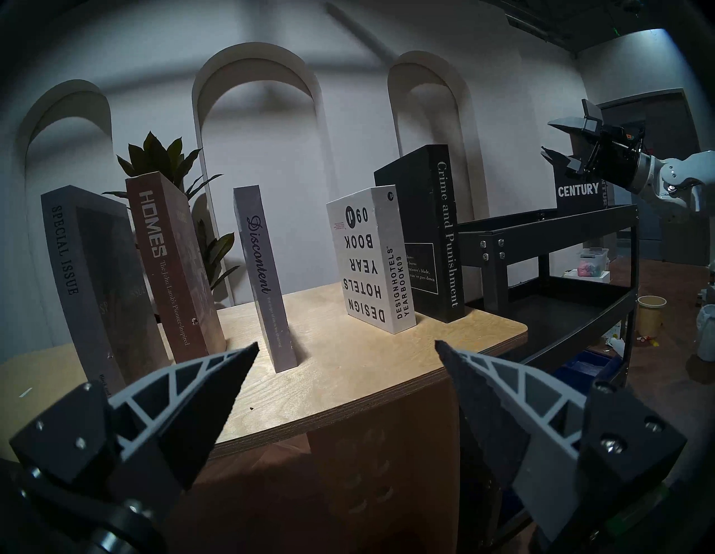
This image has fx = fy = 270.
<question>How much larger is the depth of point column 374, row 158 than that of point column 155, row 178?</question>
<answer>Depth difference is 1.54 meters.</answer>
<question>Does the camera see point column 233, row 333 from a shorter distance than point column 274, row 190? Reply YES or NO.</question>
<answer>YES</answer>
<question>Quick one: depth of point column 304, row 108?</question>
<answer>The camera is 1.80 meters from point column 304, row 108.</answer>
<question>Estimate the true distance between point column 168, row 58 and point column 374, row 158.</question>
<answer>Approximately 1.44 meters.</answer>
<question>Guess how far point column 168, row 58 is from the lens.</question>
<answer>It's about 1.31 meters away.</answer>
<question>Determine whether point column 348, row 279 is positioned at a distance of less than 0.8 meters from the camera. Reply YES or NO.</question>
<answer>YES</answer>
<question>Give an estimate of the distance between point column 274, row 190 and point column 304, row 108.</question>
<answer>Around 0.62 meters, point to point.</answer>
